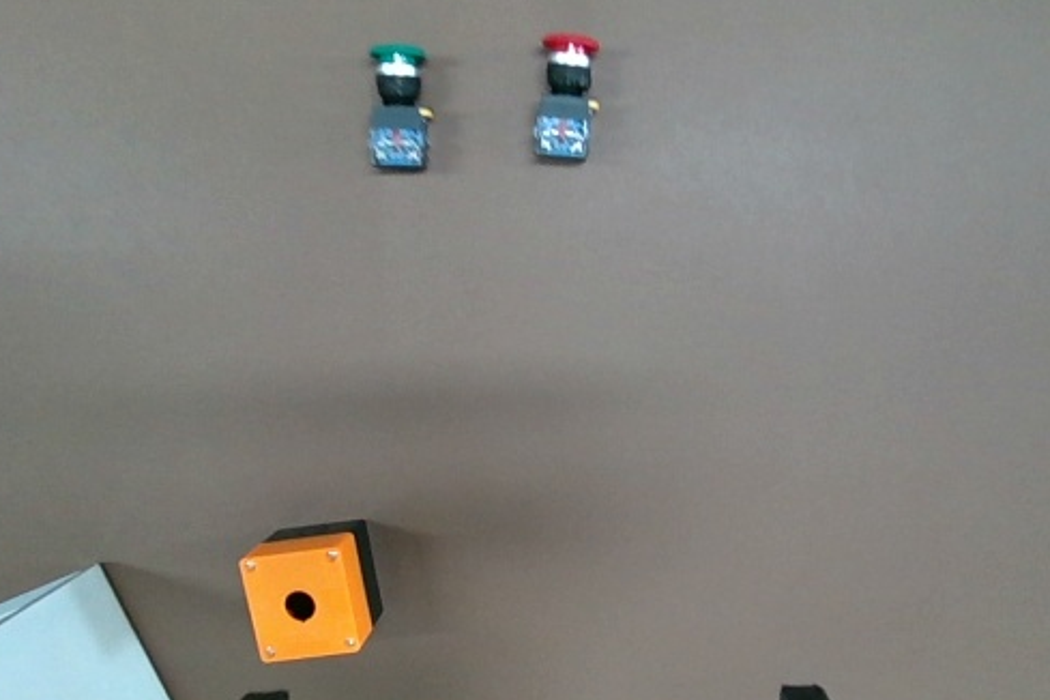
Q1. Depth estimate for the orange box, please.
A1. 0.578 meters.

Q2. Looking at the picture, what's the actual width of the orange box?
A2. 0.090 meters.

